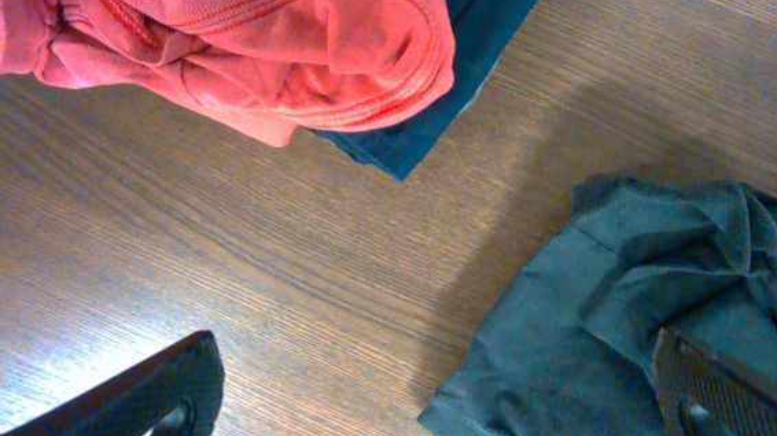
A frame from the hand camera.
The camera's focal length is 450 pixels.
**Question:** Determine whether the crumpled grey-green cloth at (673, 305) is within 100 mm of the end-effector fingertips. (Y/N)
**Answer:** N

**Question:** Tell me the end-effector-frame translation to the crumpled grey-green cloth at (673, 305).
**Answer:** right: 135 mm, down: 96 mm, forward: 131 mm

